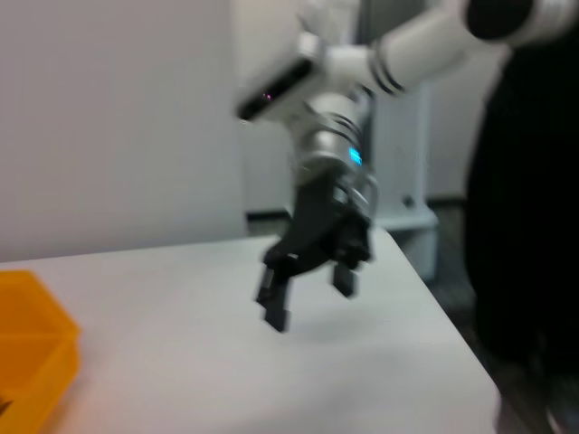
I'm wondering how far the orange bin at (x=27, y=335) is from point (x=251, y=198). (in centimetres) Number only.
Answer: 234.3
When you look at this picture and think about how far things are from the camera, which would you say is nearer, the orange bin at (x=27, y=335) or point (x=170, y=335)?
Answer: orange bin at (x=27, y=335)
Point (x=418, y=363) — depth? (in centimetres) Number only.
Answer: 52.5
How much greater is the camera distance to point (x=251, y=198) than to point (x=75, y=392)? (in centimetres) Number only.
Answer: 231.3
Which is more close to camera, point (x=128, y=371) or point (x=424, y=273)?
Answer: point (x=128, y=371)
